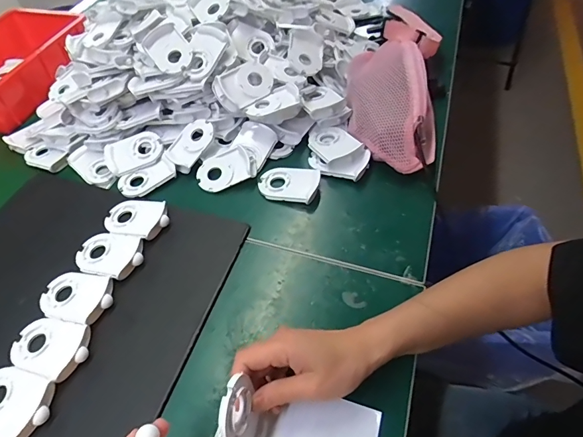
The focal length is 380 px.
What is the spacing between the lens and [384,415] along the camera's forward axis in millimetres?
351

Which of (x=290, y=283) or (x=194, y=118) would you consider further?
(x=194, y=118)

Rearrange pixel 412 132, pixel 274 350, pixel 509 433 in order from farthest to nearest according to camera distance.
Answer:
pixel 412 132
pixel 509 433
pixel 274 350

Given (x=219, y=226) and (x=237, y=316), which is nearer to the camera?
(x=237, y=316)

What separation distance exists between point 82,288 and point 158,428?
0.752 feet

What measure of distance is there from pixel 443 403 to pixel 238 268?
0.312m

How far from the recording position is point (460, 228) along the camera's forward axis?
1.179 meters

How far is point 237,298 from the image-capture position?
1.409 ft

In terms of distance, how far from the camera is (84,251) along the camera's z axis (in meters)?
0.466

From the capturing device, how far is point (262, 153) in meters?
0.598

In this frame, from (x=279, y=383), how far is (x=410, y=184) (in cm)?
30.7

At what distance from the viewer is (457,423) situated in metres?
0.482

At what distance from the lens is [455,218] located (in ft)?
3.842

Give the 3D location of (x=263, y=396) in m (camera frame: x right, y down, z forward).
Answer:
(-0.024, 0.151, 0.327)

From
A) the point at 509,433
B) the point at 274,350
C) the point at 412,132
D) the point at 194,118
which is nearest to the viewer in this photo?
the point at 274,350

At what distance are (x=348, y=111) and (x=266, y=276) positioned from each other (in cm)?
28.9

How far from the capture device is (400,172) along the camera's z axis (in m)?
0.515

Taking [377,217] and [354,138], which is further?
[354,138]

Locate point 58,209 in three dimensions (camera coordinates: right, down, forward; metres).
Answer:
(-0.330, -0.013, 0.519)

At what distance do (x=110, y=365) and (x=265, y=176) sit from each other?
0.304m

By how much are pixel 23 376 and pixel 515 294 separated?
1.572 feet

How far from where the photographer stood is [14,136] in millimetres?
603

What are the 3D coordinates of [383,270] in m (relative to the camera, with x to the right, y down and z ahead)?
(0.104, 0.059, 0.447)
